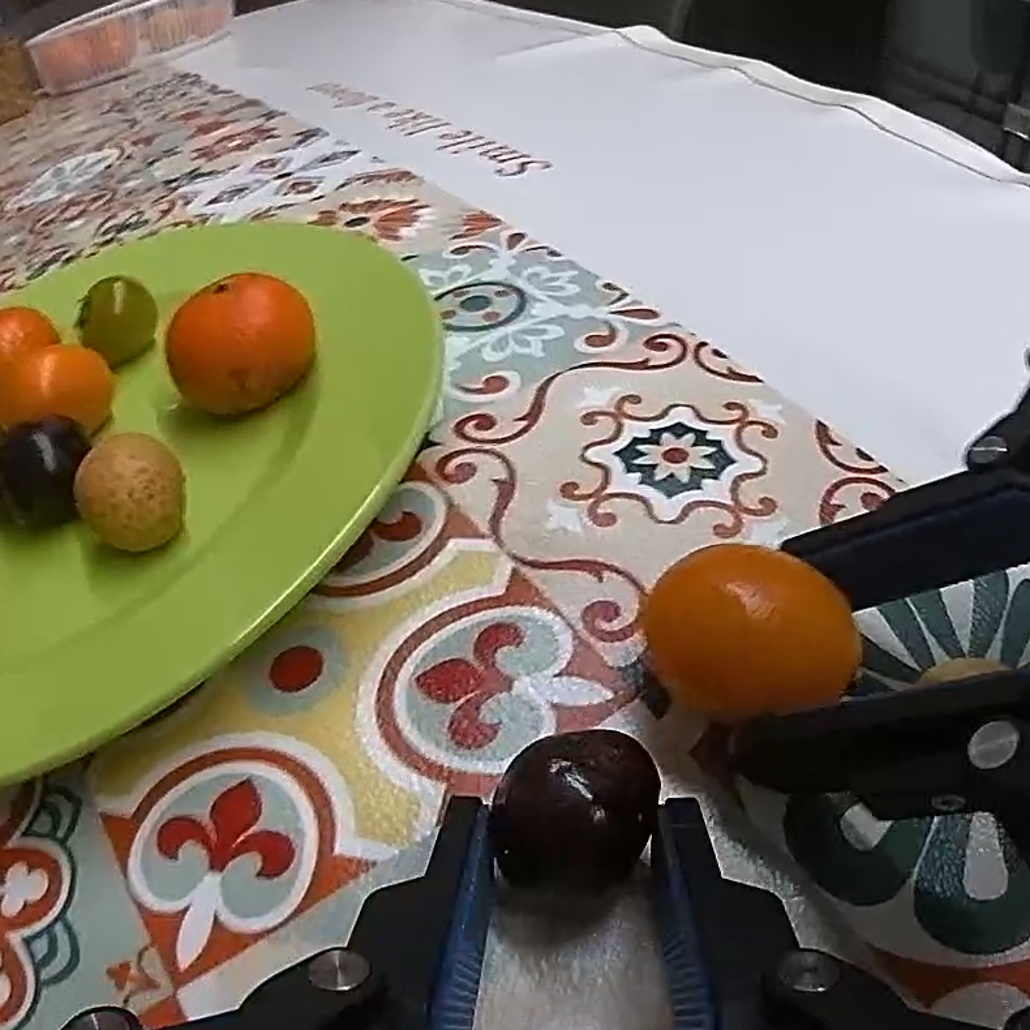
If the tan round fruit @ (127, 488) and the large orange @ (750, 634) traded places, would the tan round fruit @ (127, 488) end up to the right or left of the large orange @ (750, 634)? right
Sweeping your eyes across the image from left to right, which do you reach first, the large orange @ (750, 634) or the tan round fruit @ (127, 488)? the tan round fruit
